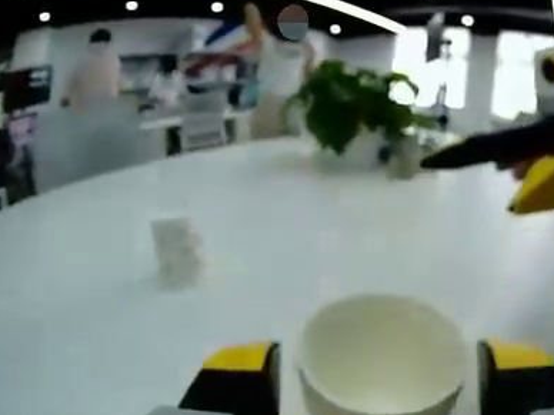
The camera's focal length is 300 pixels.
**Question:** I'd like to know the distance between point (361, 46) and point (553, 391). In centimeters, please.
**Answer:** 680.1 centimeters

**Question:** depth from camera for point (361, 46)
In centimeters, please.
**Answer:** 566.6 centimeters

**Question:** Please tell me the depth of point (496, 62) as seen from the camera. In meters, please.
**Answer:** 3.817 meters

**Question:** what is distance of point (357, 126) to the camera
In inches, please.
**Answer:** 28.5 inches

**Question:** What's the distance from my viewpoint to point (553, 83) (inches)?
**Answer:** 6.0 inches

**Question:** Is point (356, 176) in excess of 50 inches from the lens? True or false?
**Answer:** false

